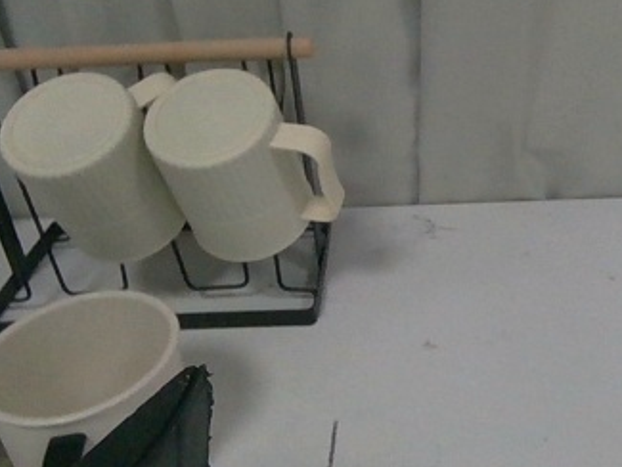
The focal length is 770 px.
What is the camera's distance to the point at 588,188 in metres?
0.60

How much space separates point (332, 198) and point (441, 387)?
0.13 meters

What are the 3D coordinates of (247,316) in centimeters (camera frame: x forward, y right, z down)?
(52.4, -4.0, 5.5)

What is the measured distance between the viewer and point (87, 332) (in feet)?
1.41

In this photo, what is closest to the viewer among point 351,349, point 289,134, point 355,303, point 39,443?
point 39,443

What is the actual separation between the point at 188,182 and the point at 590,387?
262 millimetres

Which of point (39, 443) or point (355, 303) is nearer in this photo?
point (39, 443)

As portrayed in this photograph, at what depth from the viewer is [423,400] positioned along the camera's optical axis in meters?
0.45

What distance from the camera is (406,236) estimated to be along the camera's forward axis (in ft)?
1.95

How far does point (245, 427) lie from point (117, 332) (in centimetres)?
9.0

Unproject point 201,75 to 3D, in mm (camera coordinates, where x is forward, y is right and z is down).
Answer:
(448, -61, -91)

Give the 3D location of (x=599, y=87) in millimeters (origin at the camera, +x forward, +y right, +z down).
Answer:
(537, 213, -109)

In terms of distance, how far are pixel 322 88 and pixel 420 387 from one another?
0.752 ft

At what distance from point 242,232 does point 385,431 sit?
0.473ft

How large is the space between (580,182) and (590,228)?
44 millimetres

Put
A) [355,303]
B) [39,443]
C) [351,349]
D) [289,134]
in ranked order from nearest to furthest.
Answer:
[39,443] → [289,134] → [351,349] → [355,303]

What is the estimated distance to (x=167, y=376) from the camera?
377mm

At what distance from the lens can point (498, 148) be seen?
0.58 metres

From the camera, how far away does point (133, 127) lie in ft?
1.44

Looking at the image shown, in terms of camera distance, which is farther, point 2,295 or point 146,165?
point 2,295

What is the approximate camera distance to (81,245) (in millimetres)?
490

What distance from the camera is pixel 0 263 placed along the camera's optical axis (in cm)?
62.3

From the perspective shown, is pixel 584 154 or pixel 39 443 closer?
pixel 39 443
